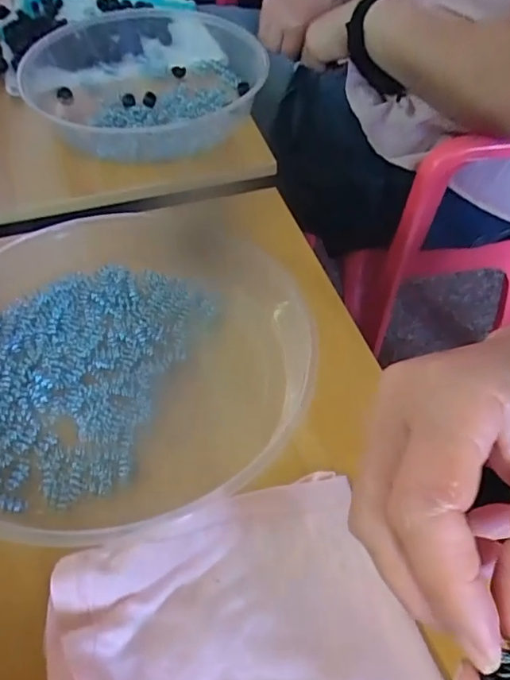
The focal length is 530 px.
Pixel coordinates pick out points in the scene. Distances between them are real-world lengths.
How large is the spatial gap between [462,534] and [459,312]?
1024 mm

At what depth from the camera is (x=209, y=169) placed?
48.8 cm

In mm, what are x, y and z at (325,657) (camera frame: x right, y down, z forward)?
(31, 142, 228)

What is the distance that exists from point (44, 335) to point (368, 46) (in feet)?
1.613

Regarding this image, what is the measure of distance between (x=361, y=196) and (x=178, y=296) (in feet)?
1.199

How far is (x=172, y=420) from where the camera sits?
0.309 metres

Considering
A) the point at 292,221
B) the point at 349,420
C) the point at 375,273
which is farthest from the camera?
the point at 375,273

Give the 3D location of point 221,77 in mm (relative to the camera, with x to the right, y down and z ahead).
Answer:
(-35, -268, 570)

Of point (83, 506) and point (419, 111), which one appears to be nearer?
point (83, 506)

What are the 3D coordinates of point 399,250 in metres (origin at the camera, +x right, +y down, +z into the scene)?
(0.189, -0.115, 0.707)

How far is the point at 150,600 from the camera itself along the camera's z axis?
0.791ft

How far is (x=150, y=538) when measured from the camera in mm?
237

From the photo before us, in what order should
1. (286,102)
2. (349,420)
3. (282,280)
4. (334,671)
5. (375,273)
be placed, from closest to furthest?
1. (334,671)
2. (349,420)
3. (282,280)
4. (286,102)
5. (375,273)

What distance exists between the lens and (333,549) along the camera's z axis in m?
0.259

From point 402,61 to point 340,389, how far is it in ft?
1.469

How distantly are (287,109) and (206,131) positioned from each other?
0.150m

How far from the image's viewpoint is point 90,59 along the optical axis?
1.895 ft

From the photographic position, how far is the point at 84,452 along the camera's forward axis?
293 mm

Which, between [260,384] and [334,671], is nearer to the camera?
[334,671]

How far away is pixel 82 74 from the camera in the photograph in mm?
569

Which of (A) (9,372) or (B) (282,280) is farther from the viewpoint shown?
(B) (282,280)

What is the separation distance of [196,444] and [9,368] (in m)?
0.128

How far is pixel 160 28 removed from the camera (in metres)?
0.612
